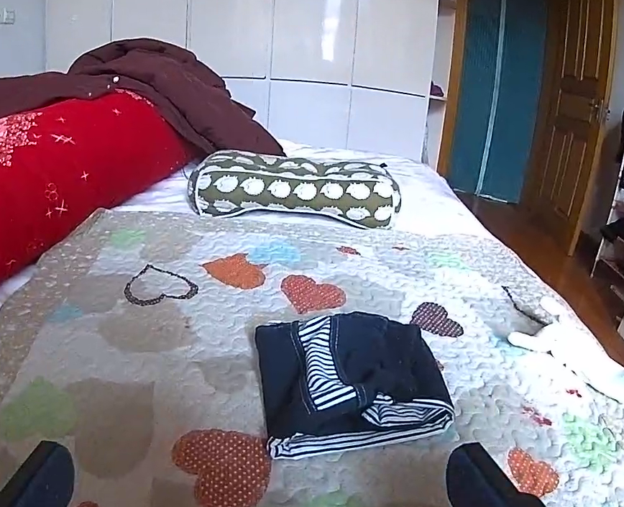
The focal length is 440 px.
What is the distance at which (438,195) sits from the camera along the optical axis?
1224 mm

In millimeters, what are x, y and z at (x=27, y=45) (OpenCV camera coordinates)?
(-1474, -1202, 1852)

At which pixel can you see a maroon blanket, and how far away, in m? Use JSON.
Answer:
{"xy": [150, 80], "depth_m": 0.953}

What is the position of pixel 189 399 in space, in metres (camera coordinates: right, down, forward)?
(-0.116, 0.139, 0.395)

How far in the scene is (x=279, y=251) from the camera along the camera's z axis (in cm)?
71.2

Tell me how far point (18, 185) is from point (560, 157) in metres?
3.110

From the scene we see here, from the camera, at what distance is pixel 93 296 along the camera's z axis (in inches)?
21.39

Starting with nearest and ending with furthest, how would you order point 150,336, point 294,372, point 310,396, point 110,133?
1. point 310,396
2. point 294,372
3. point 150,336
4. point 110,133

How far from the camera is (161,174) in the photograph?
39.85 inches

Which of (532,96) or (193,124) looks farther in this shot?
(532,96)

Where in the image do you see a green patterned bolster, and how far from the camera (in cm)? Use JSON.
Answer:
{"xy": [295, 192], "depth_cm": 85.4}

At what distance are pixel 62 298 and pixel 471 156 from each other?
329.2 cm

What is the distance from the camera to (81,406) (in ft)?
1.184

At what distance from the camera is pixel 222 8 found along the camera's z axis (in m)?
2.026

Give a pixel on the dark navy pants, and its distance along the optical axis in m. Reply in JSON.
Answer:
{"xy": [349, 382], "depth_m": 0.373}

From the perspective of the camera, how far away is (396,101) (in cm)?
225.8

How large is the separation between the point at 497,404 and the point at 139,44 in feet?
4.006

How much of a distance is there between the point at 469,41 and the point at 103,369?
3.307 metres

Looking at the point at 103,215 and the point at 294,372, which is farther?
the point at 103,215

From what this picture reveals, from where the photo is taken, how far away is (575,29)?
7.819 ft
